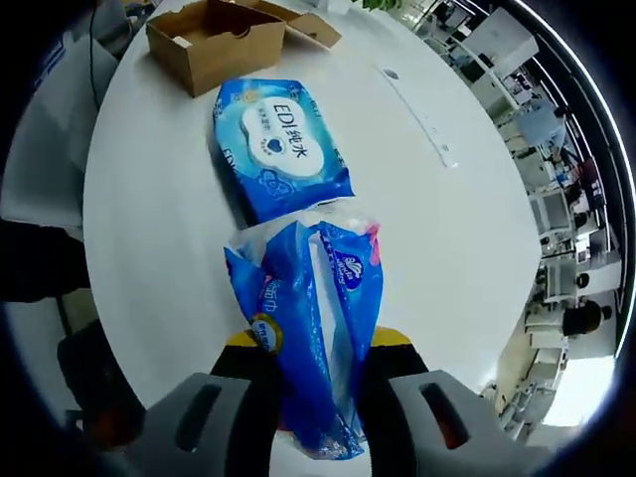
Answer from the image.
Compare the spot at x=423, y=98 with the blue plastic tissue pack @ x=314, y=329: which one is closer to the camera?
the blue plastic tissue pack @ x=314, y=329
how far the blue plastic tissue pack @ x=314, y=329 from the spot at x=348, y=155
0.229 meters
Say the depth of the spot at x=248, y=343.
0.081 meters
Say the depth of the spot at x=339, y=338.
0.076 meters
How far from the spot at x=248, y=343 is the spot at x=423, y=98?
0.531 meters
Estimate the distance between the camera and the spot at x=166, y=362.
0.141 meters
